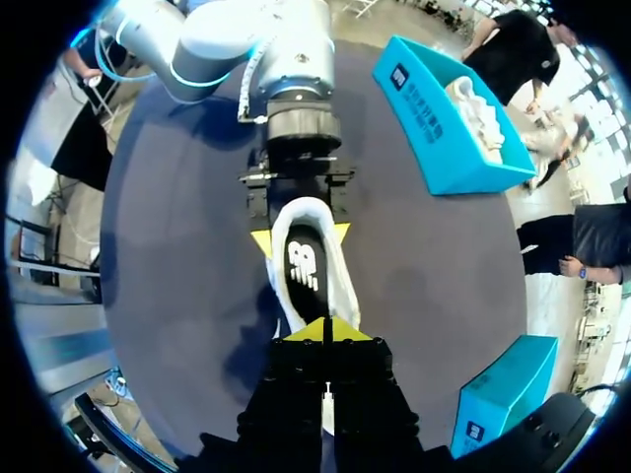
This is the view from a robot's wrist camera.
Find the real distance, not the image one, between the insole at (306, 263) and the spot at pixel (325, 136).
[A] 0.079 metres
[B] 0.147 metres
B
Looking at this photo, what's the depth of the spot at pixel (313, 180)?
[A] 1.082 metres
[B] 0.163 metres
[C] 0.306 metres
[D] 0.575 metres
C
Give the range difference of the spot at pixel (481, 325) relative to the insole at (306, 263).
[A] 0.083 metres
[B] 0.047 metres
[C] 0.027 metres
A
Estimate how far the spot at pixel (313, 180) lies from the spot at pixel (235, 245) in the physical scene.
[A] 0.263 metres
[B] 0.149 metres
B
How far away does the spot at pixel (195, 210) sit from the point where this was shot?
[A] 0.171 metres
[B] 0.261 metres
B
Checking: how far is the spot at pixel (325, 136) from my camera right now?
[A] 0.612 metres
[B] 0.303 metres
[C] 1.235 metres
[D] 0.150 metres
D
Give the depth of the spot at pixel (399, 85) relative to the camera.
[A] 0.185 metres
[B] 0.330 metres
B
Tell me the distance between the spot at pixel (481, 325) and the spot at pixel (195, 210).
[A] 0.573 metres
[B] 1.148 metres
A
